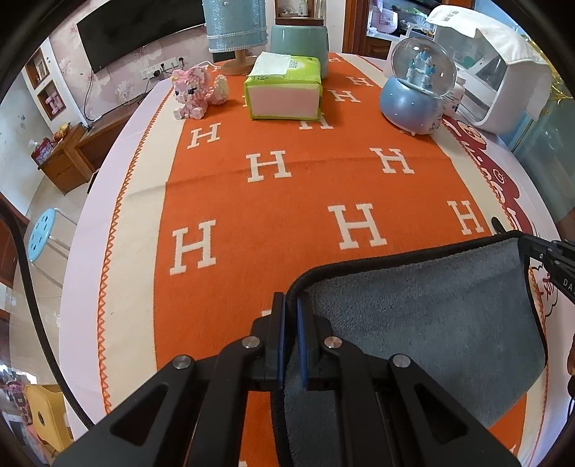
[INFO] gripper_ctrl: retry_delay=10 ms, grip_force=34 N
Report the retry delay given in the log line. The retry delay is 10 ms.
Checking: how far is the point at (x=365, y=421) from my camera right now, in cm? The point at (x=365, y=421) sits about 4.0 cm away.
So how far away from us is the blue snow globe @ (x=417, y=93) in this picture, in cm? Roughly 18.5 cm.
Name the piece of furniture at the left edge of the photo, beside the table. A light blue stool
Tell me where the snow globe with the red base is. The snow globe's base is blue rather than red, and it stands near the top right of the table.
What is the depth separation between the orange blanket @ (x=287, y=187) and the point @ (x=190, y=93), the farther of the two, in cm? The point @ (x=190, y=93) sits 3.7 cm further back.
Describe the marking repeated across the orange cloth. The orange cloth has pale letter H shapes scattered across it.
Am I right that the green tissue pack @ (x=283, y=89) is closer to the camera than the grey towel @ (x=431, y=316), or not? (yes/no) no
